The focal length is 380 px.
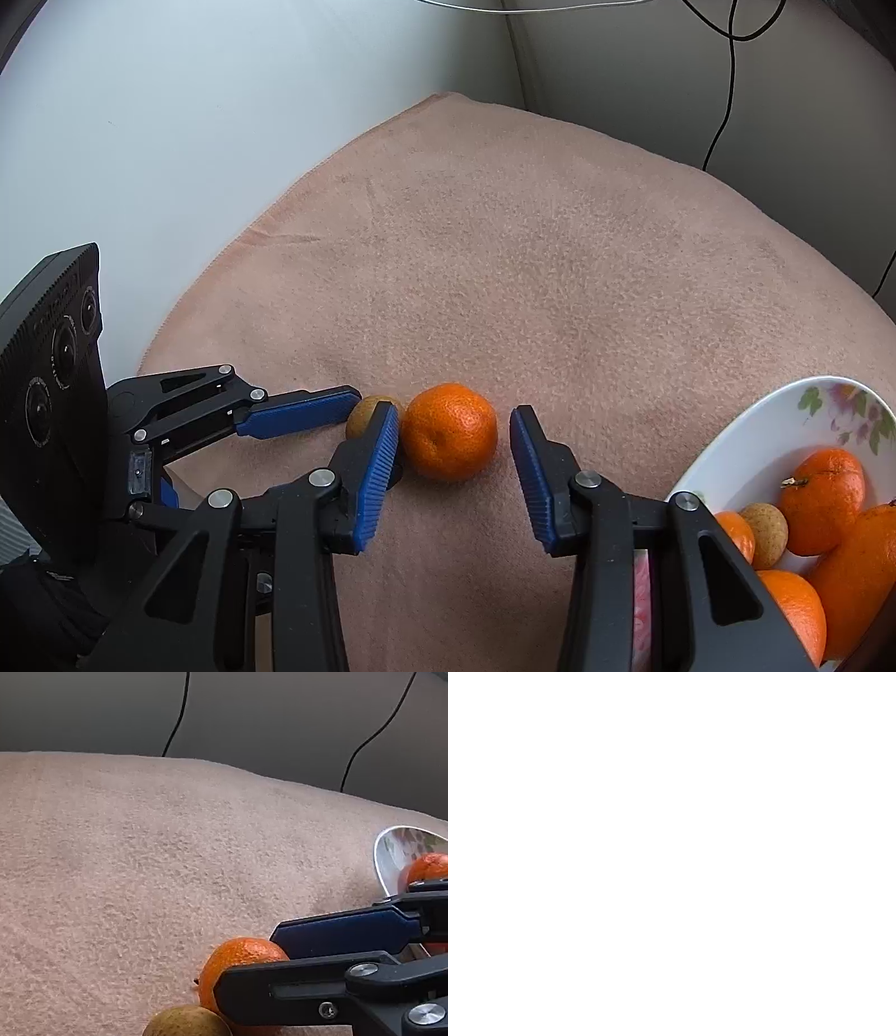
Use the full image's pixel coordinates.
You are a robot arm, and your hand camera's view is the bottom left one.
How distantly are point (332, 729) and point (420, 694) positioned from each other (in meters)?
0.15

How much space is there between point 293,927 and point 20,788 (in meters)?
0.19

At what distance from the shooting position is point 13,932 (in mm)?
138

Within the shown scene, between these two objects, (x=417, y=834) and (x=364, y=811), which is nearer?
(x=417, y=834)

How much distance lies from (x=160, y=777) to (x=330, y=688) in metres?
0.28

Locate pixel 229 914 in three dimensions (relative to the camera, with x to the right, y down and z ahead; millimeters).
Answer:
(3, 29, 181)

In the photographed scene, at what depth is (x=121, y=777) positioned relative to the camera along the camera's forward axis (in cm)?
26.1

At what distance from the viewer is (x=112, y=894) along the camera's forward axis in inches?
6.72

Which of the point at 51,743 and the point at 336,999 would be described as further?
the point at 51,743

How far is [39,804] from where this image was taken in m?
0.22

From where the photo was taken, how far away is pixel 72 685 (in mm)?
371

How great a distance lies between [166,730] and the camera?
1.383 feet

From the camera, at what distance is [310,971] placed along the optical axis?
98mm

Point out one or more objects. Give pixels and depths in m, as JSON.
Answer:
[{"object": "pink blanket", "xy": [5, 924], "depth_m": 0.140}, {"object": "bowl", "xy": [390, 850], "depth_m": 0.230}, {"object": "tangerine", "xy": [240, 950], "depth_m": 0.126}, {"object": "beige ledge", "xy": [253, 694], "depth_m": 0.416}]

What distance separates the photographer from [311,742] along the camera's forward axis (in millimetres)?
464

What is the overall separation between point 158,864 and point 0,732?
1.073 ft

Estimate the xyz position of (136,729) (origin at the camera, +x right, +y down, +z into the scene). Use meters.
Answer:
(-0.095, -0.146, 0.414)

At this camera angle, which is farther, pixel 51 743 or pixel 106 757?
pixel 51 743
